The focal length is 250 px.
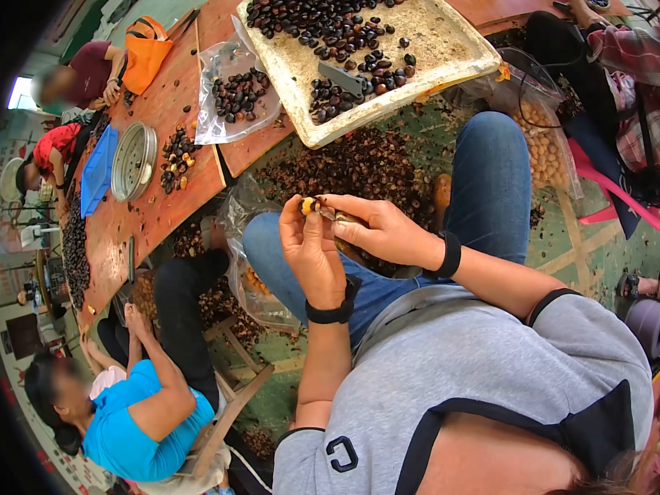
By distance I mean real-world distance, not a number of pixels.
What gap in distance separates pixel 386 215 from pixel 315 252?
9.5 centimetres

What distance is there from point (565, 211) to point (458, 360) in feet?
2.866

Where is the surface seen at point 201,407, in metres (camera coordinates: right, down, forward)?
(-0.396, 0.457, 0.567)

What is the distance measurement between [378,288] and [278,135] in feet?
1.237

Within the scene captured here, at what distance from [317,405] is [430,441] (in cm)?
20.8

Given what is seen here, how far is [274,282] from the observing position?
0.458 m

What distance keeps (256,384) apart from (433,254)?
2.795 ft

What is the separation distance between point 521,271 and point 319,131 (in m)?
0.397

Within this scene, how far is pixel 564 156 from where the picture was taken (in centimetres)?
39.1

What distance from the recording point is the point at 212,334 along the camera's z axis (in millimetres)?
870

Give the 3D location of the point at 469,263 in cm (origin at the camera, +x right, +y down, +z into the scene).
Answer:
(17.1, 2.0, 27.9)

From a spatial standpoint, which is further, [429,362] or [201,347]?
[201,347]

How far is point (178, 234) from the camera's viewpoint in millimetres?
1070

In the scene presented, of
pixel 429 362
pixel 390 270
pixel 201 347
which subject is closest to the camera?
pixel 429 362

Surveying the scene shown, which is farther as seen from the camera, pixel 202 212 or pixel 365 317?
pixel 202 212

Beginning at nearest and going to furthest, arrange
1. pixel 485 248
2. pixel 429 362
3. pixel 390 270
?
pixel 429 362
pixel 485 248
pixel 390 270

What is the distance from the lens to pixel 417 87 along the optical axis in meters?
0.370

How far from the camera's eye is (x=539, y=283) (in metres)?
0.253

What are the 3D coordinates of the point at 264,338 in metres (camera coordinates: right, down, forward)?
(-0.280, 0.370, 0.975)

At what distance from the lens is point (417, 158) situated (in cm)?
76.3

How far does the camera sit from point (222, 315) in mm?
1001

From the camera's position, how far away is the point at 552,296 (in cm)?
22.9

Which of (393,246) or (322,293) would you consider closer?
(393,246)
